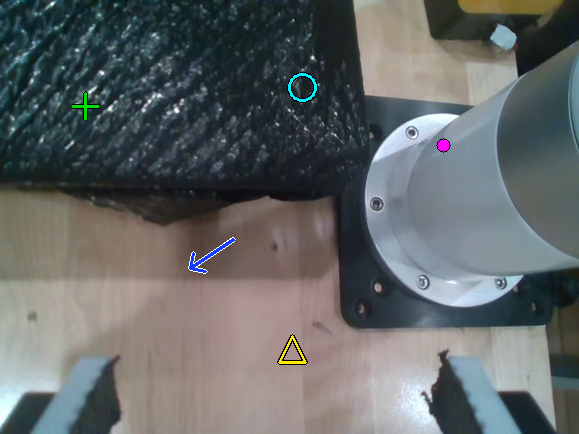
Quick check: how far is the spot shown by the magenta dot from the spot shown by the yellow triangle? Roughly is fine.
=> 14 centimeters
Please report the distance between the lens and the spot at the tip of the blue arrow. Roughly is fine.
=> 31 centimeters
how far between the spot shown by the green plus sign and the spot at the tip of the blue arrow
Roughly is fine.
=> 12 centimeters
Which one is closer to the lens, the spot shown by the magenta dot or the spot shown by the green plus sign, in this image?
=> the spot shown by the green plus sign
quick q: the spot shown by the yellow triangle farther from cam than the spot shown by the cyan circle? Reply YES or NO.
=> YES
